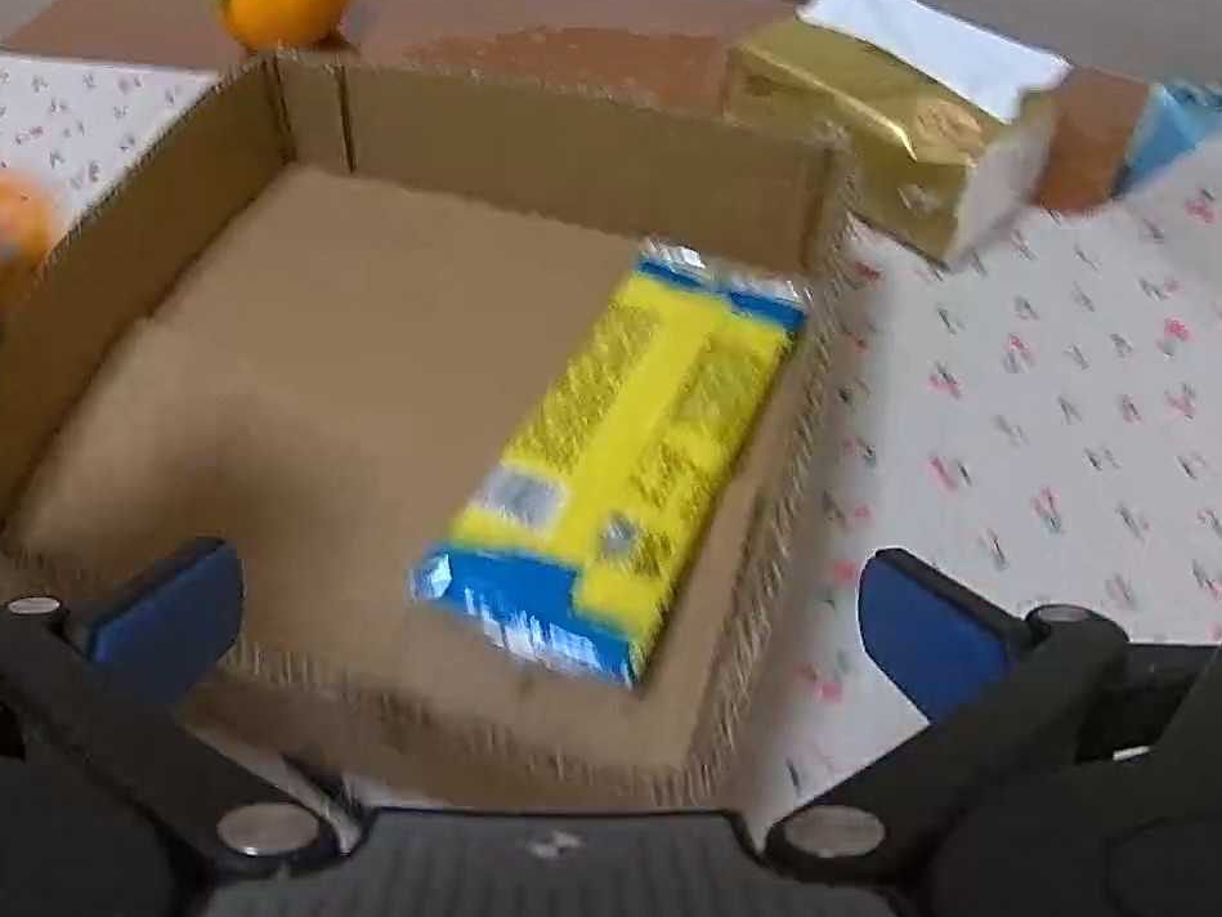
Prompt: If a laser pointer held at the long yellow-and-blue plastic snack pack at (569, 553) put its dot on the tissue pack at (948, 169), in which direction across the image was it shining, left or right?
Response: right

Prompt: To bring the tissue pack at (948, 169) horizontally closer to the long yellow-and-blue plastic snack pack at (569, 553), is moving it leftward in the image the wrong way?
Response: no

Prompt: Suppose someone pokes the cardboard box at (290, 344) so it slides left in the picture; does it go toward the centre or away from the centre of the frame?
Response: away from the centre

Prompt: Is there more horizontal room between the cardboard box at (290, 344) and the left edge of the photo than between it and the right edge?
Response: no

